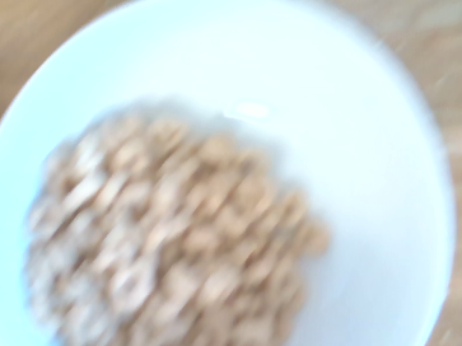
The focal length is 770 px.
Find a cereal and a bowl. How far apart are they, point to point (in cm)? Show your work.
Cereal: at (164, 280), depth ≈ 27.7 cm
Bowl: at (257, 55), depth ≈ 28.6 cm
Offset in the image plane ≈ 8.8 cm
Depth offset = 28.6 − 27.7 = 0.9 cm
Total distance = √(offset in the image plane² + depth offset²) = √(8.8² + 0.9²) = 8.8 cm
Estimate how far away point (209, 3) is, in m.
0.27
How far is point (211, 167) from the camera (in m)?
0.29
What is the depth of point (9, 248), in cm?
27.2
